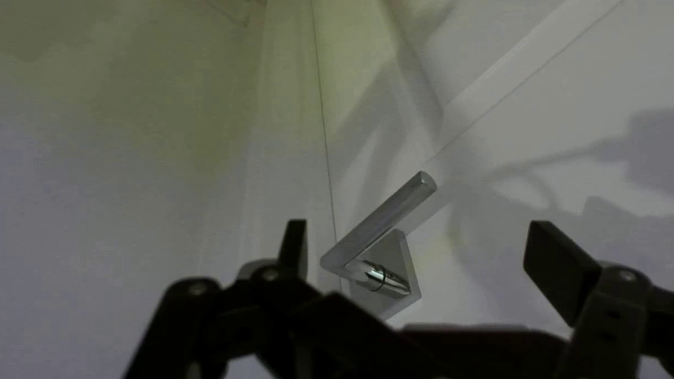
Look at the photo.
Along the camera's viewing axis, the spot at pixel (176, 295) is 104 mm out.
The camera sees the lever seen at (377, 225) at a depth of 317 mm.
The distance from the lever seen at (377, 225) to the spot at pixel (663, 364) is 211 mm.
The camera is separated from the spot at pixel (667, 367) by 115 mm.
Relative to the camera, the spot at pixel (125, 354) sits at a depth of 379 mm.
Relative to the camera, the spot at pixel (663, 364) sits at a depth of 117 mm.
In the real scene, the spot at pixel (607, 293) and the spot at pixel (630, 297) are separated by 6 mm, point to point.
